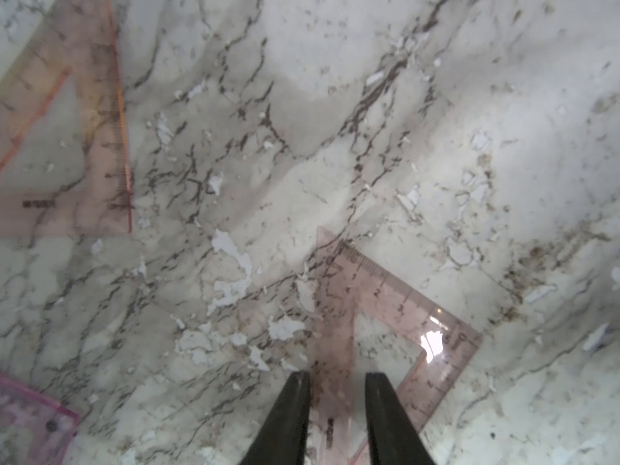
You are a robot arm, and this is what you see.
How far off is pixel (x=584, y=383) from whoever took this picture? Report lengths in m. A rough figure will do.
0.09
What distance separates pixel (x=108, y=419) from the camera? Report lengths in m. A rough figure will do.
0.11
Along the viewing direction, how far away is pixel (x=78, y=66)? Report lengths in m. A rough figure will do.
0.10
